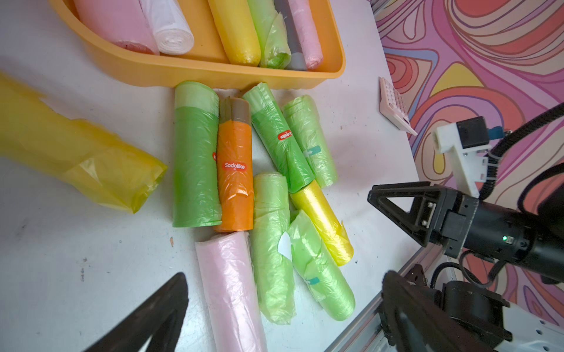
Operator: A lid slides in horizontally and hides the pink roll @ (224,258) only after hiding the yellow roll @ (310,201). From which side of the image does it enter: right or left?
Robot: right
Operator: Ranking the objects by how close they appear to the image's bottom edge, closest first, does the pink roll @ (224,258) rank above the yellow roll @ (310,201)?
Robot: yes
Operator: Measuring in pixels up from the bottom edge of the photo, is the yellow roll @ (310,201) at a greater height than the pale green roll @ (316,267)?
Robot: yes
Operator: If the robot visits the pink roll @ (224,258) first and then the yellow roll @ (310,201), which way does it travel between them, right or left?
Robot: right
Operator: Advising a photographer using on-camera flash on two matching objects: which risks being overexposed, the yellow roll @ (310,201) or the pink roll @ (224,258)?
Robot: the pink roll
